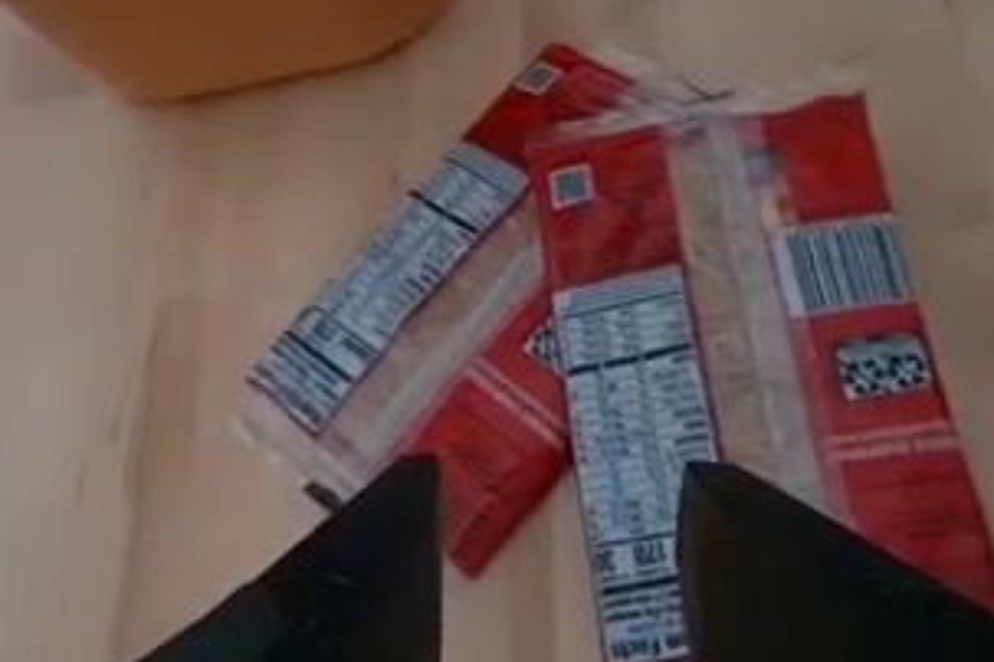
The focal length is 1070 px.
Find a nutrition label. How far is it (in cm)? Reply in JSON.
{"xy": [628, 345], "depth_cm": 30.5}
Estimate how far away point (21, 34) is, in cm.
46.7
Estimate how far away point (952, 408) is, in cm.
29.5
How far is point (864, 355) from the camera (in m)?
0.28
